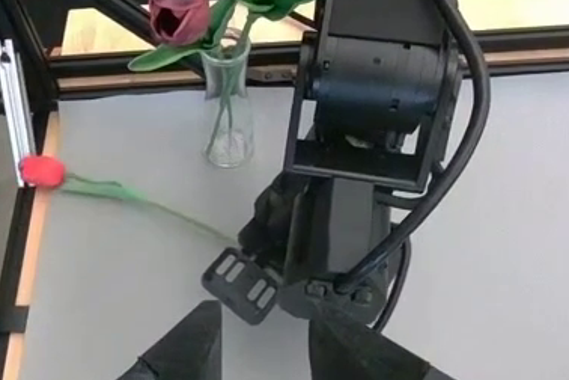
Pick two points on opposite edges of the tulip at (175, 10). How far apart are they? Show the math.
Actual size ≈ 2.9 cm
Opposite edges: (151, 13), (208, 7)
Apparent size = √((208 − 151)² + (13 − 7)²) = 57 px
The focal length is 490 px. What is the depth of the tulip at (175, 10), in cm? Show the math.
Depth = focal length × actual size / apparent size = 490 × 2.9 / 57 = 24.9 cm
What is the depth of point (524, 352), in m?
0.42
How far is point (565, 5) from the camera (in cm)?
63.2
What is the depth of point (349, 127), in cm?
24.4
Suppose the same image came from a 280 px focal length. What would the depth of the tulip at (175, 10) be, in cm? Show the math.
Depth = focal length × actual size / apparent size = 280 × 2.9 / 57 = 14.2 cm
